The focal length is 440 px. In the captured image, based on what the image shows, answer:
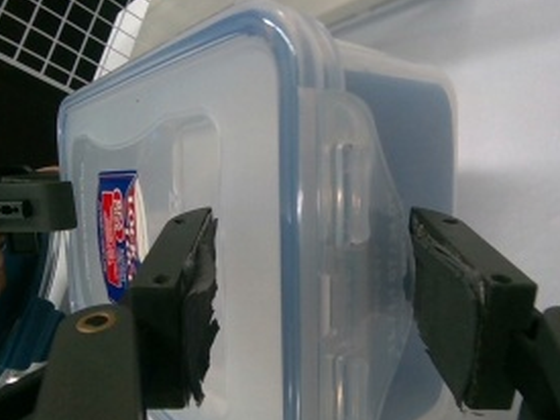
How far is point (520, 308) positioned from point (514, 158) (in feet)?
0.345

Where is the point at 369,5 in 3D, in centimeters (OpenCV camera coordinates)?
(4.6, -10.6, 23.1)

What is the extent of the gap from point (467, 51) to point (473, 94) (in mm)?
23

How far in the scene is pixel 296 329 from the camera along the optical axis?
0.079 metres

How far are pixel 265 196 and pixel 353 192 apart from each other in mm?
17

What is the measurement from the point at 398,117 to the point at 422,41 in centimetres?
13.1

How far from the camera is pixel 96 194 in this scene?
0.210 meters

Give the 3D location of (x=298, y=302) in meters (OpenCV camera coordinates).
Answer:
(0.003, 0.016, 0.078)

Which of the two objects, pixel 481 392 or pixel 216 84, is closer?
pixel 481 392

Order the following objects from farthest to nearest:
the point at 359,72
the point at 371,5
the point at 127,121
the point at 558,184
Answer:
1. the point at 371,5
2. the point at 127,121
3. the point at 558,184
4. the point at 359,72

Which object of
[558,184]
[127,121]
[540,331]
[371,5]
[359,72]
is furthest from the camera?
[371,5]

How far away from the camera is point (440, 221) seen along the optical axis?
0.307 ft

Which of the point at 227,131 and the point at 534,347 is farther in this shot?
the point at 227,131

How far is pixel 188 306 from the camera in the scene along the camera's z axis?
0.073m

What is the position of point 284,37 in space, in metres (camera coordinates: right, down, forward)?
(0.001, -0.030, 0.078)

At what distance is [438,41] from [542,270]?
114 mm

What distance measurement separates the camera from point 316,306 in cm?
8.0

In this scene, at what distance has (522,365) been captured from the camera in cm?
6.9

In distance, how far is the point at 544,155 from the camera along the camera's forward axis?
151 millimetres

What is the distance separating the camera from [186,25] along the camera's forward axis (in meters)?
0.398

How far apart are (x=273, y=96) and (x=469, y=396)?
63 mm

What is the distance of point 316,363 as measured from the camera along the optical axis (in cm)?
8.1
